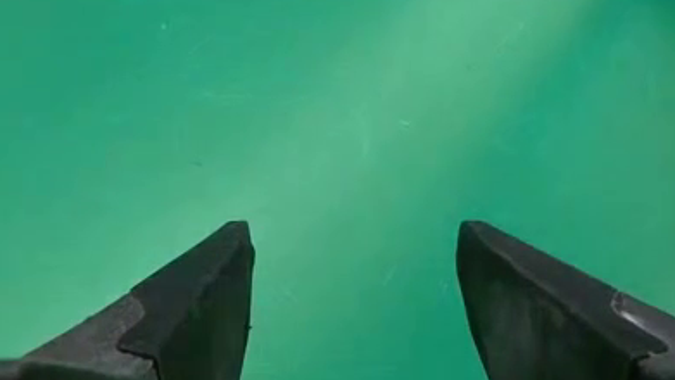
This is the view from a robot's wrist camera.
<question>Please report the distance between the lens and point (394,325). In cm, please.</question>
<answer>28.0 centimetres</answer>
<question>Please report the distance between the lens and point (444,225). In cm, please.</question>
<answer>31.1 centimetres</answer>
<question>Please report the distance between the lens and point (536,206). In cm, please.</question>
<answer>33.5 centimetres</answer>
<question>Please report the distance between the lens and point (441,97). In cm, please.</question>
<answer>34.8 centimetres</answer>
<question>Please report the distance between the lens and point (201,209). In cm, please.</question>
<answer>27.7 centimetres</answer>
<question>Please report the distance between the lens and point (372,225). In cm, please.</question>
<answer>29.9 centimetres</answer>
